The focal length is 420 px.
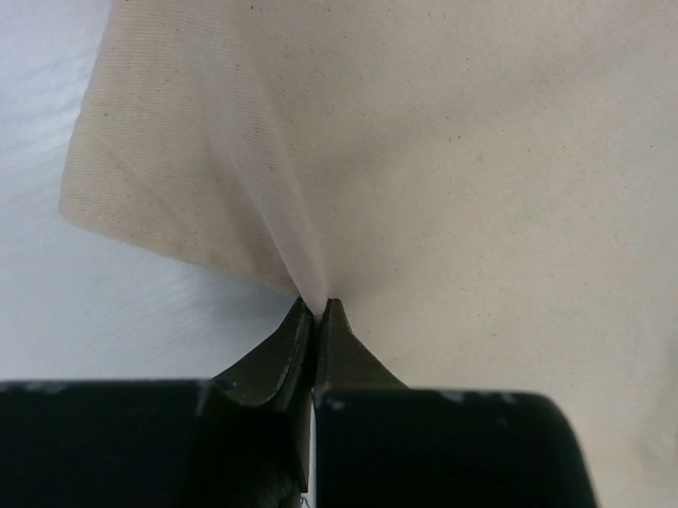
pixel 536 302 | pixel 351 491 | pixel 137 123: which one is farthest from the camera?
pixel 536 302

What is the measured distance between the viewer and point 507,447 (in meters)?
0.030

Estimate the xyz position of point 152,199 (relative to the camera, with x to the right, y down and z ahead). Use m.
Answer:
(-0.054, -0.017, 0.120)

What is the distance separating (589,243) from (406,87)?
9.7cm

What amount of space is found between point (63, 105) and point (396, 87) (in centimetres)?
9.0

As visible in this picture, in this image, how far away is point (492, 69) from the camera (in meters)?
0.125

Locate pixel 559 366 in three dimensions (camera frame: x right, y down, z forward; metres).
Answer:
(0.100, 0.048, 0.184)

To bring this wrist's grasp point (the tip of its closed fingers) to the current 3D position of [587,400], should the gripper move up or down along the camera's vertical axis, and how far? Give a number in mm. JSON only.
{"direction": "down", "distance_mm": 51}

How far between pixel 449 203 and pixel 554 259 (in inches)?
2.08

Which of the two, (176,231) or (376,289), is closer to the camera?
(176,231)

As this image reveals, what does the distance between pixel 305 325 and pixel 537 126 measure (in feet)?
0.327

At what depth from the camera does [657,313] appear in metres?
0.183

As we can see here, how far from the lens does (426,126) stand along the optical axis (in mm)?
129

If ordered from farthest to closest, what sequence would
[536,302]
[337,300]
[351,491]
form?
[536,302]
[337,300]
[351,491]

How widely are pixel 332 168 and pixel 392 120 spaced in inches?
0.91

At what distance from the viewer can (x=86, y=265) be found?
12.5cm

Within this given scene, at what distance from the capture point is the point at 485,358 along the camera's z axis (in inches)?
6.81

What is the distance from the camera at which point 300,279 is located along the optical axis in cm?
13.8

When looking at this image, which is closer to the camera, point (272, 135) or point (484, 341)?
point (272, 135)

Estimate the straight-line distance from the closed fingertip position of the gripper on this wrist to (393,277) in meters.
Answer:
0.027

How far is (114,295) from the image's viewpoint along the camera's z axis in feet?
0.431

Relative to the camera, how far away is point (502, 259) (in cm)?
15.6

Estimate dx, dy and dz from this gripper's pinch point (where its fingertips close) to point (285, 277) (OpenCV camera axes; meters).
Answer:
(-0.012, -0.011, -0.009)

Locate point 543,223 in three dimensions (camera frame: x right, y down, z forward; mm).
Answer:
(76, -13, 153)

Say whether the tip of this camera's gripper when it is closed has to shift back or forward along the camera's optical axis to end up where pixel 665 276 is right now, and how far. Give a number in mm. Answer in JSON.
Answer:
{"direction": "forward", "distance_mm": 25}

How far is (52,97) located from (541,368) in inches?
7.94

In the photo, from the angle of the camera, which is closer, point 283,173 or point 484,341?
point 283,173
